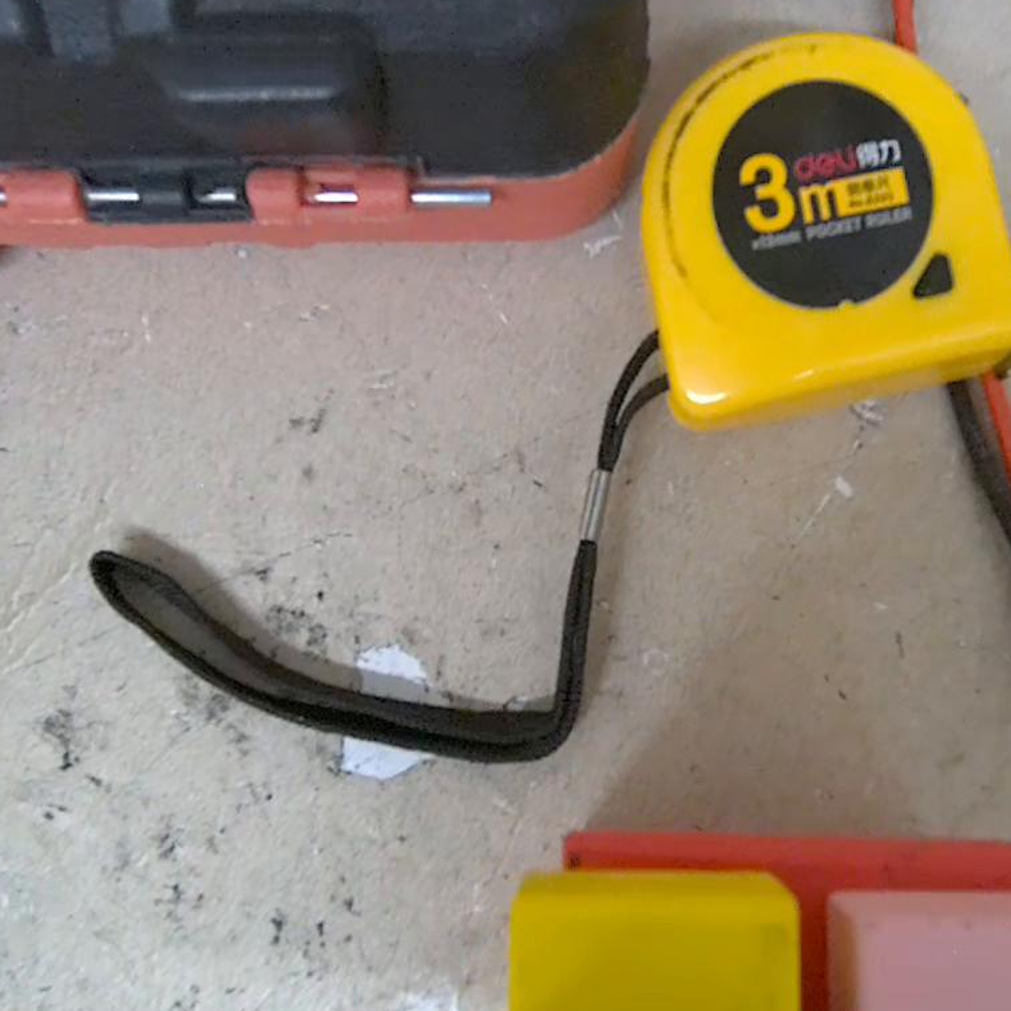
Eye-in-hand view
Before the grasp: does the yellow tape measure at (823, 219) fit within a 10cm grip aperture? Yes
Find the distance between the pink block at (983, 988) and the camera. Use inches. 3.7in or so.
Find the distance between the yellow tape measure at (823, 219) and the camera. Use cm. 14.2cm or so.
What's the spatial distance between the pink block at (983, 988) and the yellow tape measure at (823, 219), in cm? Around 10.5cm.
